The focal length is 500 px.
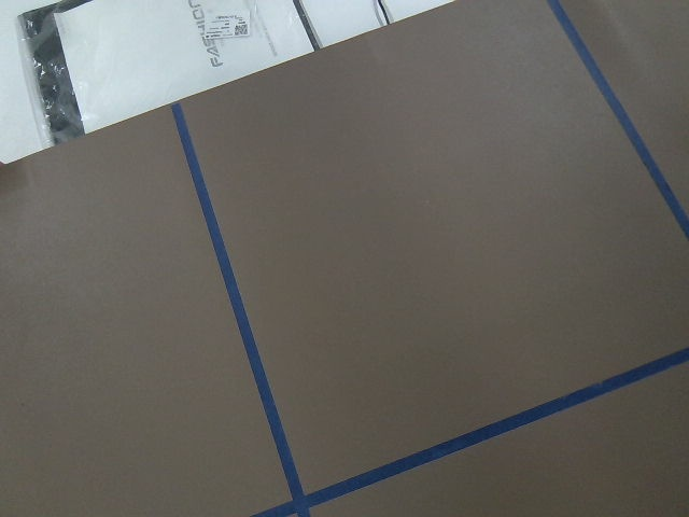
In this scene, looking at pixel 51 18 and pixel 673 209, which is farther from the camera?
pixel 51 18

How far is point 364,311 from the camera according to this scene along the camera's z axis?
1.463 ft

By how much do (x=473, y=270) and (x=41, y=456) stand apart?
41.2 cm

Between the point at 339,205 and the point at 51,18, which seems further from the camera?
the point at 51,18

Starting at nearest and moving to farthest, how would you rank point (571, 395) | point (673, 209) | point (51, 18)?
1. point (571, 395)
2. point (673, 209)
3. point (51, 18)

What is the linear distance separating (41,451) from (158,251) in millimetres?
201

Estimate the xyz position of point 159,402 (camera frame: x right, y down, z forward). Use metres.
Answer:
(-0.162, 0.123, 0.439)

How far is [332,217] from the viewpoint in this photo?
47.0cm

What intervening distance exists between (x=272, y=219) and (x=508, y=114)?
248 mm

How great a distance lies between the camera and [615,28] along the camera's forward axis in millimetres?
499

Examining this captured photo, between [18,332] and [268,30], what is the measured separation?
456 millimetres

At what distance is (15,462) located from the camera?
1.425 ft

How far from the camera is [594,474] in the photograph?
15.72 inches

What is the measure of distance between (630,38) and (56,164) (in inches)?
23.15

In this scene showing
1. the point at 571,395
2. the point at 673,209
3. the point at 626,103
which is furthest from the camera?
the point at 626,103

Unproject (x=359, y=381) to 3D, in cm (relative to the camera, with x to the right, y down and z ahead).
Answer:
(1.2, 10.3, 43.1)

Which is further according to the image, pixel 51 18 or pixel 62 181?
pixel 51 18

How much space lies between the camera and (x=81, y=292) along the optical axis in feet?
1.538

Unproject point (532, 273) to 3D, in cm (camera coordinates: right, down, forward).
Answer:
(16.6, 1.0, 44.4)

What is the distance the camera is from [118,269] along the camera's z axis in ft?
1.548

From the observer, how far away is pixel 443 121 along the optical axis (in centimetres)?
48.7

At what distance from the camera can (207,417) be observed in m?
0.432

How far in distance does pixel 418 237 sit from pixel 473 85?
166mm
